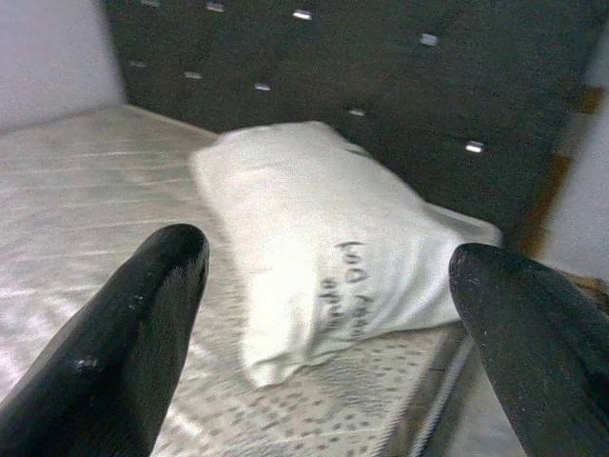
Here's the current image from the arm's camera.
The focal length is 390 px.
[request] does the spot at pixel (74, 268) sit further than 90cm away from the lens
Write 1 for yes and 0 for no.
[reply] 0
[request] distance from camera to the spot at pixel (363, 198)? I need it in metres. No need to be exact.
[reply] Looks like 0.58m.
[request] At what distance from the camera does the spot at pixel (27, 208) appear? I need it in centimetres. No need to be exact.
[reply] Depth: 79cm.
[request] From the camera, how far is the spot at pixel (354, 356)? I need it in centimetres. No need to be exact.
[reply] It's about 53cm away.
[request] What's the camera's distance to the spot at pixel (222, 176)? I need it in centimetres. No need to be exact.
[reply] 74cm from the camera.
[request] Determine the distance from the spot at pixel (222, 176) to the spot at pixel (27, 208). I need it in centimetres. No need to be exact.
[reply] I get 42cm.
